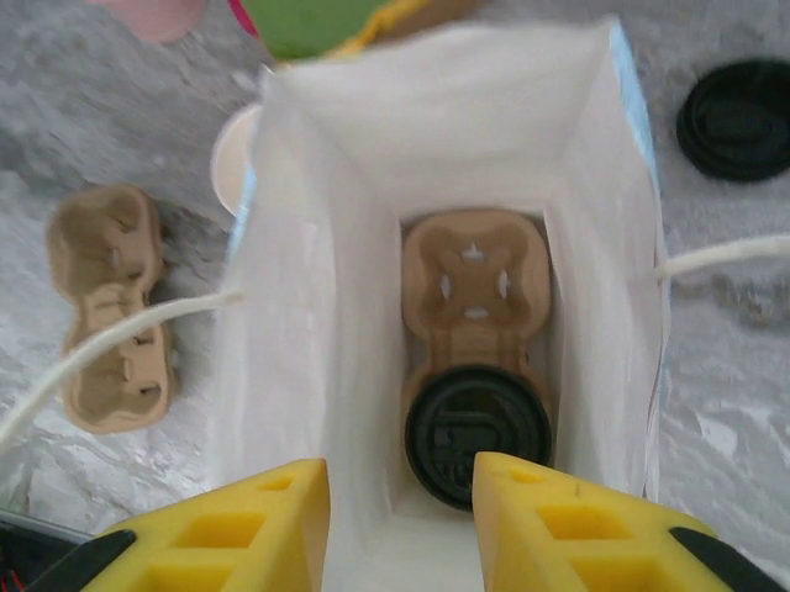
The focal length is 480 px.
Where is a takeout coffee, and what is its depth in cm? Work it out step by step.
Location: (478, 432)
Edges: (411, 467), (534, 395)
Span in the image = √((534 − 411)² + (467 − 395)²) = 143 px
Real span ≈ 8.7 cm
Distance = focal length × real span ÷ span in the image = 480 × 8.7 ÷ 143 = 29.2 cm
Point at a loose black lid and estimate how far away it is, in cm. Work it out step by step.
Location: (741, 120)
Edges: (732, 63), (732, 181)
Span in the image = 181 − 63 = 118 px
Real span ≈ 8.8 cm
Distance = focal length × real span ÷ span in the image = 480 × 8.8 ÷ 118 = 35.8 cm
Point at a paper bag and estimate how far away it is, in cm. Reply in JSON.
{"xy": [310, 246], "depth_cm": 20.5}
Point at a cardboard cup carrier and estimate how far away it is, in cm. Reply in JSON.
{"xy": [475, 278], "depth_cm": 39.9}
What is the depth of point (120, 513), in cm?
44.9
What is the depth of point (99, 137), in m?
0.49
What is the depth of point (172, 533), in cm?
6.4
